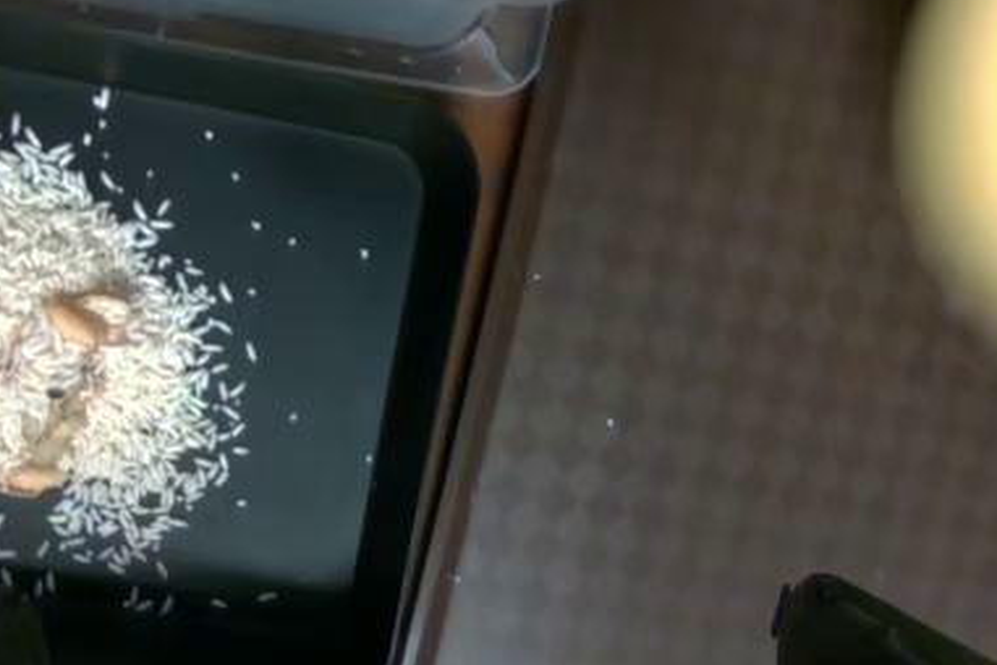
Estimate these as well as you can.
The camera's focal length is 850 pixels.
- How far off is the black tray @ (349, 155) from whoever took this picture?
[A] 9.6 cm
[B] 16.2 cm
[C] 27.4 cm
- C
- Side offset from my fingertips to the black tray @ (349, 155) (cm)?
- Left by 1.7 cm.
